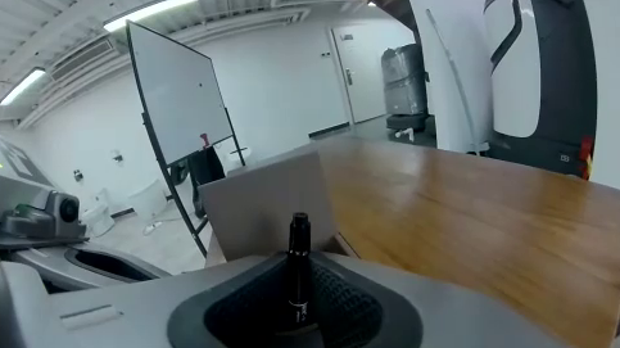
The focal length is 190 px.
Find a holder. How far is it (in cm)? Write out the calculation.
Position in the image: (266, 195)
Edge pixels: (211, 225), (328, 196)
Span in pixels = √((328 − 211)² + (225 − 196)²) = 121 px
Real span ≈ 7.8 cm
Depth = focal length × real span ÷ span in pixels = 190 × 7.8 ÷ 121 = 12.2 cm
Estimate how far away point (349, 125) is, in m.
3.764
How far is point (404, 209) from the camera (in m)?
0.279
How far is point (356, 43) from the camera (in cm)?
354.1
